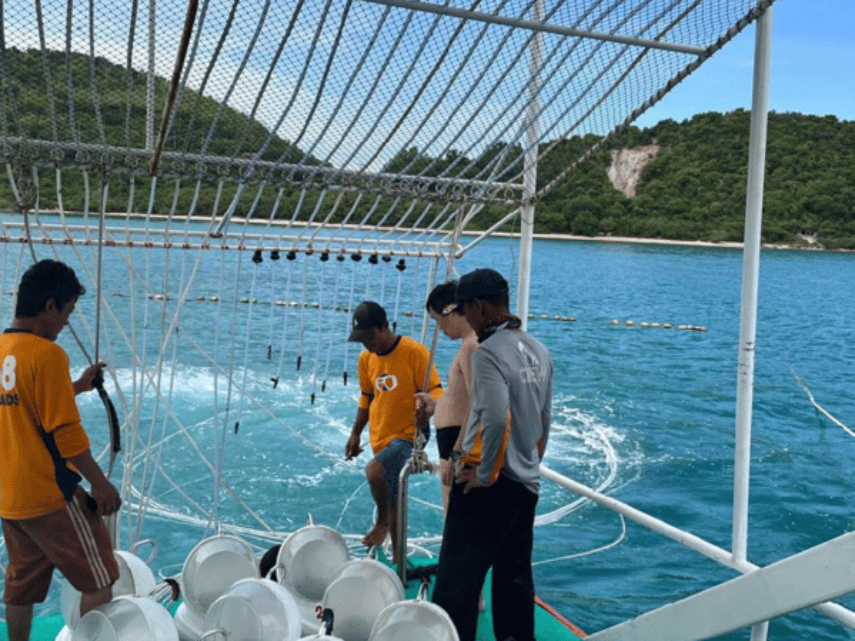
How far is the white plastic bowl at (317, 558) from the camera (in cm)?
289.5
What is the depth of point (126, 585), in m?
2.738
